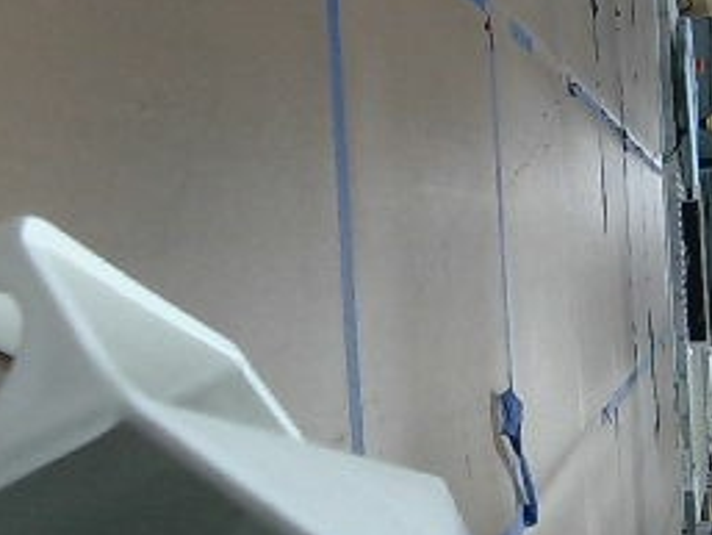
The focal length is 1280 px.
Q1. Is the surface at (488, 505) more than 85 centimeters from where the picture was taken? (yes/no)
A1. No.

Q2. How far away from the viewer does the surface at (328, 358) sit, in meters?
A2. The surface at (328, 358) lies at roughly 0.331 meters from the camera.

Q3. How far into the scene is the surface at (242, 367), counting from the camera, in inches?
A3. The surface at (242, 367) lies at roughly 8.5 inches from the camera.

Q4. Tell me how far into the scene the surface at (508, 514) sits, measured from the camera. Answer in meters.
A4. Measured from the camera, the surface at (508, 514) is 0.558 meters away.

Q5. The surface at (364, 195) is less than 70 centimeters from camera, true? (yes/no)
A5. Yes.

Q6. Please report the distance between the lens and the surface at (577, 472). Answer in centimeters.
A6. In this image, the depth of the surface at (577, 472) is roughly 79.5 centimeters.

